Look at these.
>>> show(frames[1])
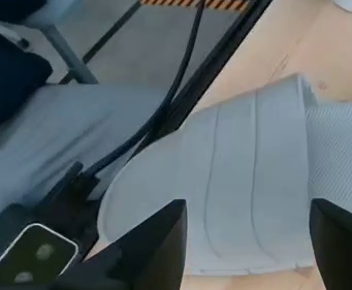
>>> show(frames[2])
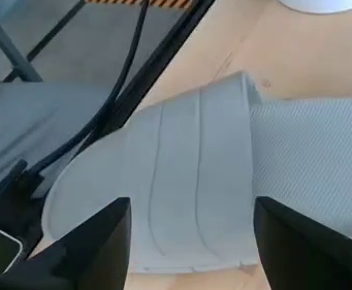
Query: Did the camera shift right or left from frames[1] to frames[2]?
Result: right
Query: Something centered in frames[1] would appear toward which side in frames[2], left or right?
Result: left
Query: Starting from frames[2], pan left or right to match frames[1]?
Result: left
